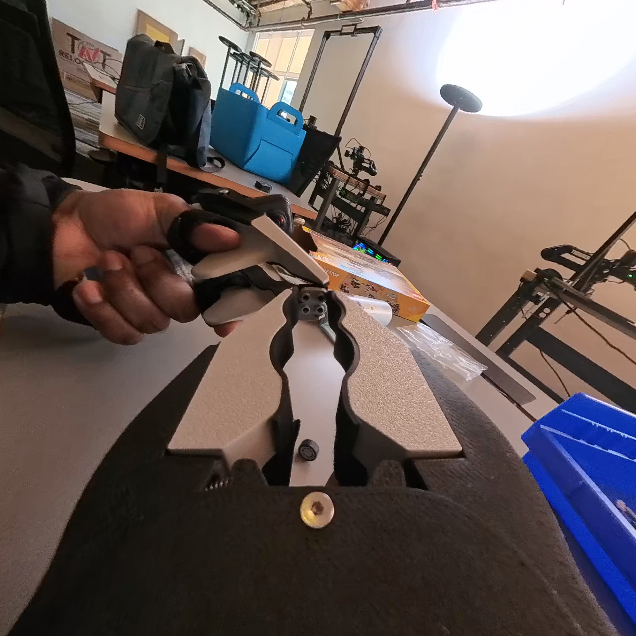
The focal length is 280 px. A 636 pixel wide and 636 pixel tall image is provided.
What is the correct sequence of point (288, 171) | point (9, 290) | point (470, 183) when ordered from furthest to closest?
point (470, 183) > point (288, 171) > point (9, 290)

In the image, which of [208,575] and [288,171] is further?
[288,171]

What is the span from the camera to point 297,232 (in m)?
0.61

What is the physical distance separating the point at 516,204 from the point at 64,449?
3081 mm

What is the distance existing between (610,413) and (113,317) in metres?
0.47

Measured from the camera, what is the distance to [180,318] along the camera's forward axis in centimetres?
18.9

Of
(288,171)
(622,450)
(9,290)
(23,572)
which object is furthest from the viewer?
(288,171)

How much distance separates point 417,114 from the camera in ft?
10.28

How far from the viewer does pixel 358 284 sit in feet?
1.64

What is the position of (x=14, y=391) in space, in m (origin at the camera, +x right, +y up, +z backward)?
(-0.176, -0.042, -0.163)

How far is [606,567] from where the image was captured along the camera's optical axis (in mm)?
232

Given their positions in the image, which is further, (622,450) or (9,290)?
(622,450)

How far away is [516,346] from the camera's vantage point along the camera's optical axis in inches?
78.80

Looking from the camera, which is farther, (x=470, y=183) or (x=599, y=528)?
(x=470, y=183)

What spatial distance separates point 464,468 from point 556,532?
1.7 centimetres

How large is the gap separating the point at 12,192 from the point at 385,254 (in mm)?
2661

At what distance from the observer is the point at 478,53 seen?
2.65 metres

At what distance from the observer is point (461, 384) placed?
16.87 inches

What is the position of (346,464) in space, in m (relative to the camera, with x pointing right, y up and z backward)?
(0.021, -0.110, -0.213)

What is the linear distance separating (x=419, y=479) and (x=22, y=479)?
0.18 meters

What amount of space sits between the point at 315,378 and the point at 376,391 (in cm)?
21.6

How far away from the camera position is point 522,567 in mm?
45

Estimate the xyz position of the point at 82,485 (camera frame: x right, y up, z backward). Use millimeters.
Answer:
(-119, -84, -142)
